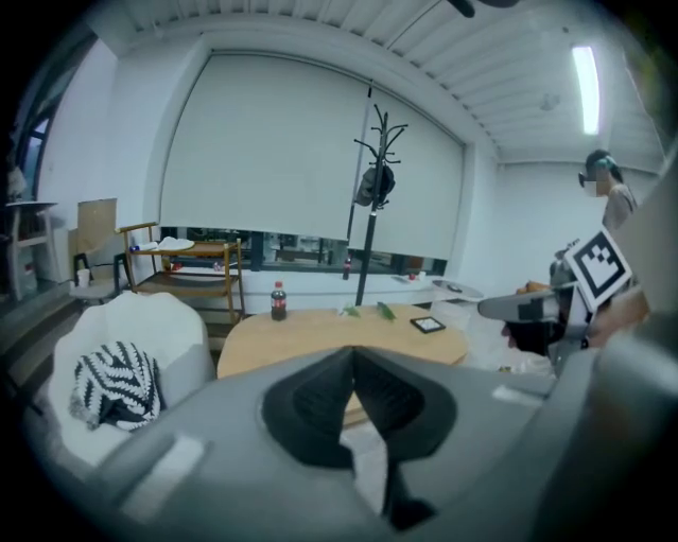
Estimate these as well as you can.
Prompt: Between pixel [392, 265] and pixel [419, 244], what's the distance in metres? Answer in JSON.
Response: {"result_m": 0.44}

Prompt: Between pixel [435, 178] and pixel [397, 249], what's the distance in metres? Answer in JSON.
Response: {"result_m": 1.07}

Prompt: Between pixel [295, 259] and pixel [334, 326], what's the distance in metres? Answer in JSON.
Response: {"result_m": 1.25}

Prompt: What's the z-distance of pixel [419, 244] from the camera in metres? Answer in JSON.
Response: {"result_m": 1.83}

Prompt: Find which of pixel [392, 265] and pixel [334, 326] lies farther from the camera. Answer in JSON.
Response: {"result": "pixel [392, 265]"}

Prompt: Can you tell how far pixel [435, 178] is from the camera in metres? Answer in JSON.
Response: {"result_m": 1.63}

